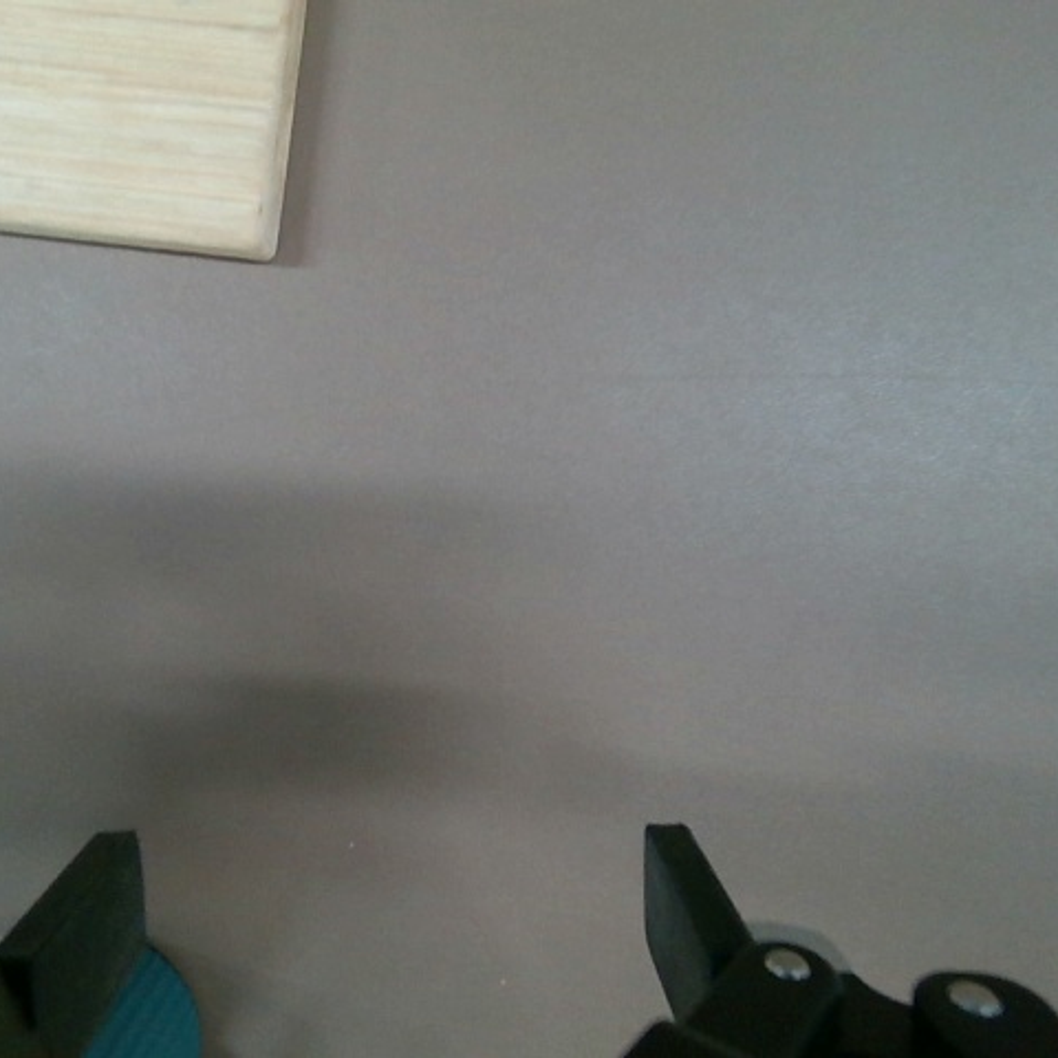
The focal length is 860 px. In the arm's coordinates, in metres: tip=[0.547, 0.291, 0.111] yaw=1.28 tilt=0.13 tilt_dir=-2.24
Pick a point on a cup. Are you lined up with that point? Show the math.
Cup: pixel (157, 1012)
Going straight down, the gripper lands at: (455, 692)
Gap right in the image ≈ -0.095 m
Gap up in the image ≈ -0.101 m
Image right, in the arm's axes = (cos(yaw), sin(yaw)) = (cos(1.28), sin(1.28)) = (0.287, 0.958)
Image up, in the arm's axes = (-sin(yaw), cos(yaw)) = (-0.958, 0.287)
Move = gap right · image right + gap up · image up = -0.095 · (0.287, 0.958) + (-0.101) · (-0.958, 0.287) = (0.069, -0.120) m
Target = tip + move = (0.547, 0.291) + (0.069, -0.120) = (0.616, 0.171) m
Distance to move = √(0.069² + (-0.120)²) = 0.138 m
Lined up (within 0.02 m)? 0.138 ≥ 0.02, so no
